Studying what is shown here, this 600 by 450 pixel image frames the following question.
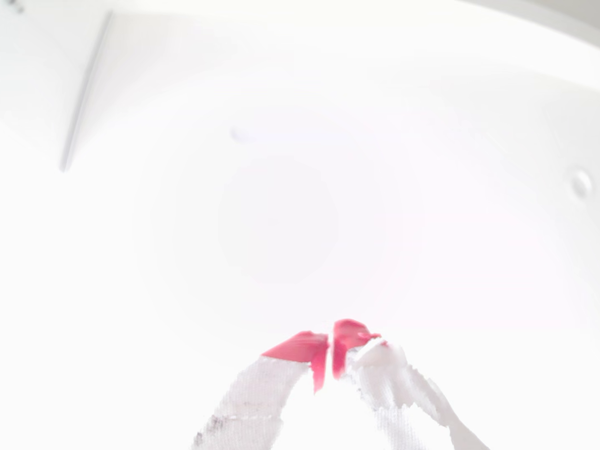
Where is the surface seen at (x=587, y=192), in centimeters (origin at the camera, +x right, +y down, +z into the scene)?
(14.7, -1.7, 22.2)

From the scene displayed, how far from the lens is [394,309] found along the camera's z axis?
0.21m

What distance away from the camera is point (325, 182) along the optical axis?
0.22m

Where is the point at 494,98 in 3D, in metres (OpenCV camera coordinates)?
(0.096, -0.062, 0.229)

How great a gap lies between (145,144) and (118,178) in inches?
0.76

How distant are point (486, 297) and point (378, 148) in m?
0.08

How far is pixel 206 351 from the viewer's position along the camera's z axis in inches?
8.28

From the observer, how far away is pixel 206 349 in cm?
21.0

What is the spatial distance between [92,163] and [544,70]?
0.765 ft

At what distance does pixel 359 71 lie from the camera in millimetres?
228

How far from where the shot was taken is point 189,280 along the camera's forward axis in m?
0.21

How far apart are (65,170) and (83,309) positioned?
65mm

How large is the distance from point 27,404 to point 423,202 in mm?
215

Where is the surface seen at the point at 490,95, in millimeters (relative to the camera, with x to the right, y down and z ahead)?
(93, -64, 229)

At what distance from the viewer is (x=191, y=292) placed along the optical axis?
21.2 centimetres

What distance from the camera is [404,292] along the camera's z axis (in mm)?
215

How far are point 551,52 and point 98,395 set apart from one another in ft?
0.92

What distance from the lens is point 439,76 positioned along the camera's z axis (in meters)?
0.23
